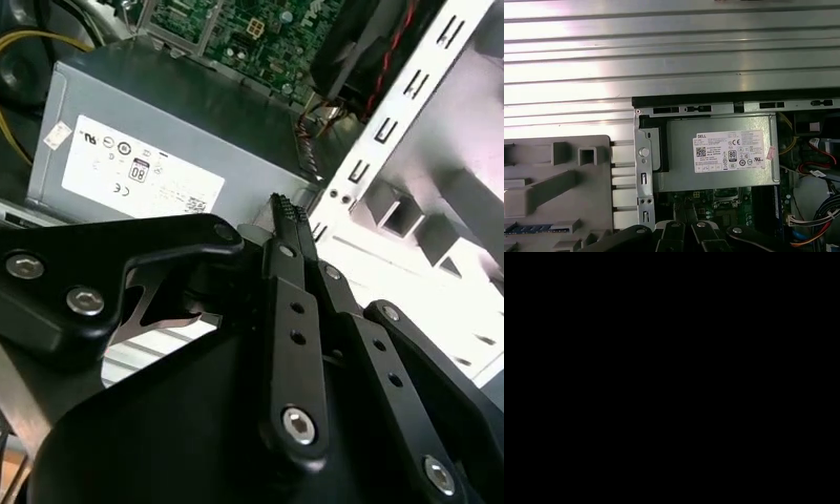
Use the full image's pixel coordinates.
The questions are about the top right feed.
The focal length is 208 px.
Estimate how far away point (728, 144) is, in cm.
22.4
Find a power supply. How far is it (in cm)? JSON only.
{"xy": [724, 158], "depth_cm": 22.4}
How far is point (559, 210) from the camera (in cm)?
36.6
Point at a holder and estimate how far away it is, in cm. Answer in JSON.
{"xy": [557, 179], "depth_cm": 30.9}
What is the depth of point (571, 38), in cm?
38.4
